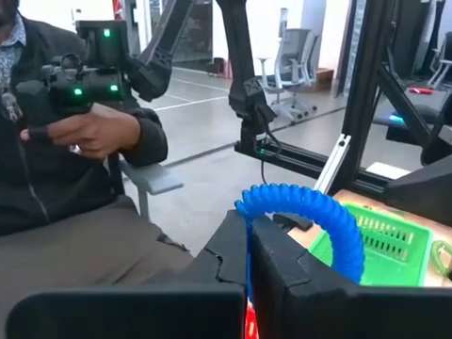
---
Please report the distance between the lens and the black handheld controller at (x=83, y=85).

About 40.4 cm.

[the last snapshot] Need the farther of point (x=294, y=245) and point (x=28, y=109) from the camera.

Point (x=28, y=109).

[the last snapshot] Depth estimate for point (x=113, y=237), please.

About 69.6 cm.

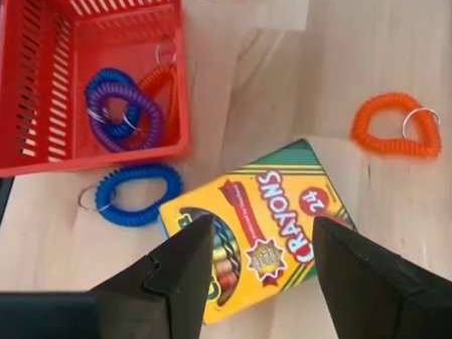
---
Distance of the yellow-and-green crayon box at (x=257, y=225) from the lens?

About 18.2 cm.

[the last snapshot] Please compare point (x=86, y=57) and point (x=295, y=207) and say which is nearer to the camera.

Point (x=295, y=207).

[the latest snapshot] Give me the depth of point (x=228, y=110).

About 22.9 cm.

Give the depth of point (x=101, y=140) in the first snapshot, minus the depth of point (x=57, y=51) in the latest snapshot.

22.5 cm.

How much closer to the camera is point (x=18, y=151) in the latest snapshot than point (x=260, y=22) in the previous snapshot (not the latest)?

386.9 cm.

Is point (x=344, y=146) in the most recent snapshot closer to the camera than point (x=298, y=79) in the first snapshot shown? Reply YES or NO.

YES.

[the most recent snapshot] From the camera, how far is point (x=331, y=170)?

About 20.8 cm.

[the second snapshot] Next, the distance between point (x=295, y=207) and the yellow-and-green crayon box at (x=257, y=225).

About 2.4 cm.

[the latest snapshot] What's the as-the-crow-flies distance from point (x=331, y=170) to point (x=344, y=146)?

About 1.9 cm.

